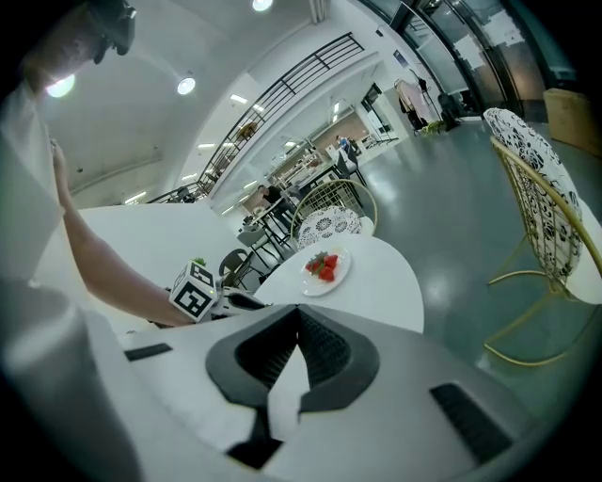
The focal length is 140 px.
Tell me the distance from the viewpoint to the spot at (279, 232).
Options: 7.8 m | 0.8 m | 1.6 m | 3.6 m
3.6 m
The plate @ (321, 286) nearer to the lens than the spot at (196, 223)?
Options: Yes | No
Yes
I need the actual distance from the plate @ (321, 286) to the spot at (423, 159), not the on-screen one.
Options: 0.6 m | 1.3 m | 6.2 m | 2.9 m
2.9 m
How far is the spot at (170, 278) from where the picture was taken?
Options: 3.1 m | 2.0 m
2.0 m
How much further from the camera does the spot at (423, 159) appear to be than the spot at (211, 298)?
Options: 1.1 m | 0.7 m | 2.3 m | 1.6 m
1.6 m
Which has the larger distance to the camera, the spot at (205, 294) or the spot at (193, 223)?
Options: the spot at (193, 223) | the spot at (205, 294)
the spot at (193, 223)
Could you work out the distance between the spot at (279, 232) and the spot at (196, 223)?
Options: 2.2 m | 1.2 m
2.2 m
